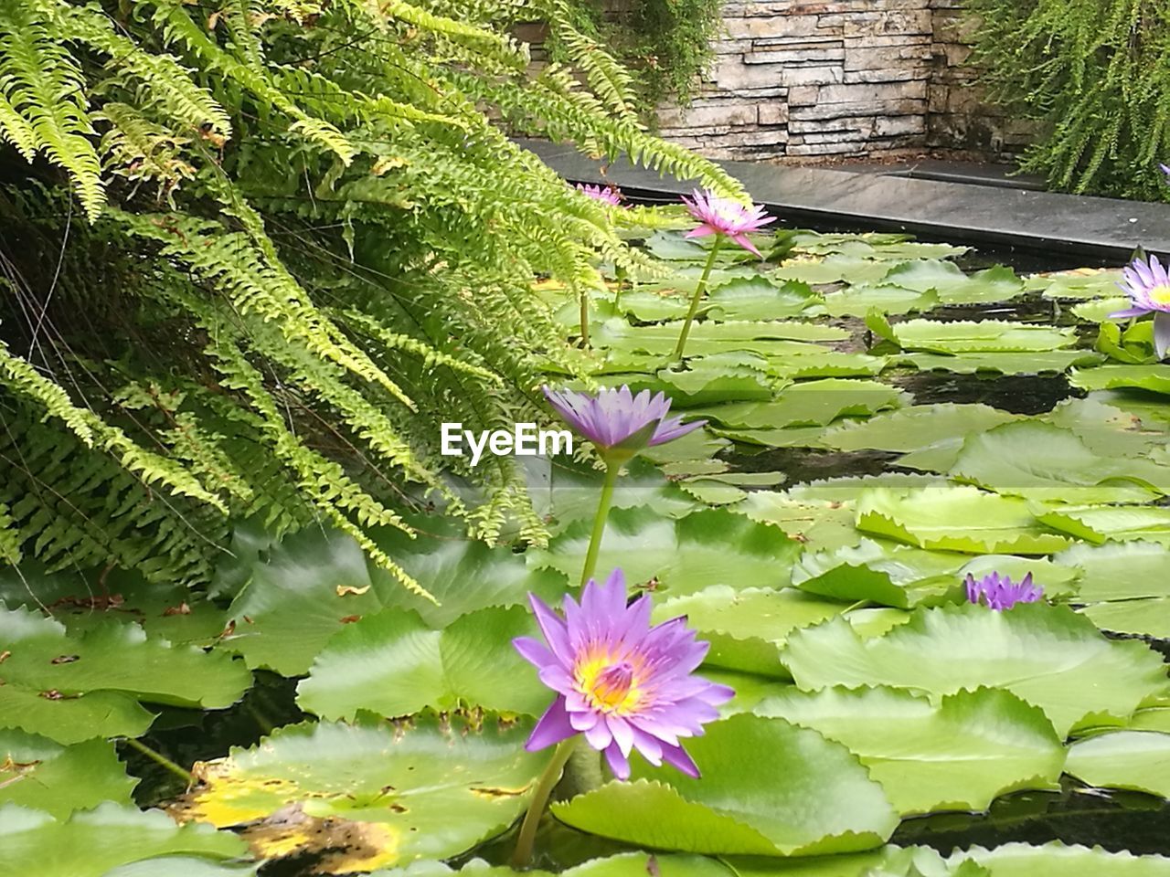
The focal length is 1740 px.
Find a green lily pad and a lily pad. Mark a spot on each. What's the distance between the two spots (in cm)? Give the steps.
Green lily pad: pixel (989, 660), depth ≈ 135.2 cm
Lily pad: pixel (744, 797), depth ≈ 114.0 cm
Offset across the image ≈ 21.8 cm
Depth offset = 135.2 - 114.0 = 21.2 cm
Distance = sqrt(offset across the image^2 + depth offset^2) = sqrt(21.8^2 + 21.2^2) = 30.4 cm
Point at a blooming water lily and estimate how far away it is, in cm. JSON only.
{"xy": [615, 687], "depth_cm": 101.8}
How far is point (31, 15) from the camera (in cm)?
129.5
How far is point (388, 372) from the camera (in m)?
1.582
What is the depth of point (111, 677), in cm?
132.0
